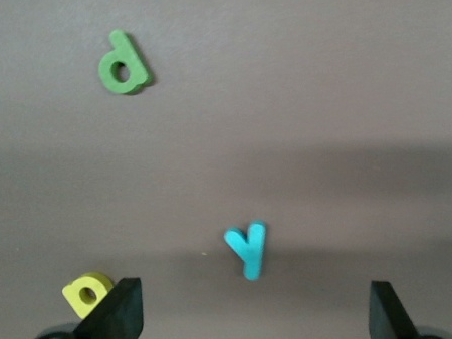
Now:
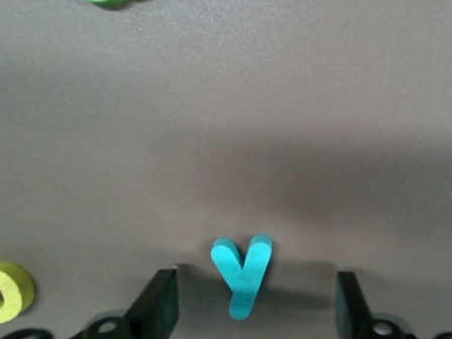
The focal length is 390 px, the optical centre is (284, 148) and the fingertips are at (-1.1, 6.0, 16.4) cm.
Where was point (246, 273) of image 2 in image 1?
[251, 247]
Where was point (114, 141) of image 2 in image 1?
[148, 177]
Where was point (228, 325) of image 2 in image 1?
[246, 283]
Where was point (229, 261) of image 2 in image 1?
[237, 241]
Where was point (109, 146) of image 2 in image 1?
[146, 181]
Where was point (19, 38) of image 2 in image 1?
[78, 124]
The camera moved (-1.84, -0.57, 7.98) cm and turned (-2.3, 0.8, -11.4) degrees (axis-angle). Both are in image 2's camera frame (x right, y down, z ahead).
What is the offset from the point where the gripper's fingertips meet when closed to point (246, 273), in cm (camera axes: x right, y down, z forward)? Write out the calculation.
Match in image 1: (251, 247)
Lens distortion: small
Corrected for the turn = (251, 247) rotated by (2.3, -0.8, 11.4) degrees = (229, 222)
Disparity in y = 222 − 273 = -51 px
Pixels from centre = 222 − 148 = 74 px
Depth = (focal length × move down − pixels from centre × move ahead) ÷ disparity = (390 × (-0.57) − 74 × 7.98) ÷ (-51) = (-222.3 − 590.52) ÷ (-51) = -812.82 ÷ (-51) = 15.9 cm
Right of the camera = (x − centre x) × depth ÷ focal length = (246 − 284) × 15.9 ÷ 390 = -1.5 cm
Down from the camera = (y − centre y) × depth ÷ focal length = (273 − 148) × 15.9 ÷ 390 = 5.1 cm
Offset = (right, down, depth) − fingertips = (-1.5, 5.1, 15.9) − (-1.1, 6.0, 16.4) = (-0.4, -0.9, -0.5) cm
Between the fingers? yes
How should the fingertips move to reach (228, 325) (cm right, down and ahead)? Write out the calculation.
Match in image 1: (246, 283)
Lens distortion: small
Corrected for the turn = (246, 283) rotated by (2.3, -0.8, 11.4) degrees = (217, 255)
Disparity in y = 255 − 325 = -70 px
Pixels from centre = 255 − 148 = 107 px
Depth = (focal length × move down − pixels from centre × move ahead) ÷ disparity = (390 × (-0.57) − 107 × 7.98) ÷ (-70) = (-222.3 − 853.86) ÷ (-70) = -1076.16 ÷ (-70) = 15.4 cm
Right of the camera = (x − centre x) × depth ÷ focal length = (228 − 284) × 15.4 ÷ 390 = -2.2 cm
Down from the camera = (y − centre y) × depth ÷ focal length = (325 − 148) × 15.4 ÷ 390 = 7.0 cm
Offset = (right, down, depth) − fingertips = (-2.2, 7.0, 15.4) − (-1.1, 6.0, 16.4) = (-1.1, 1.0, -1.0) cm
Between the fingers? yes
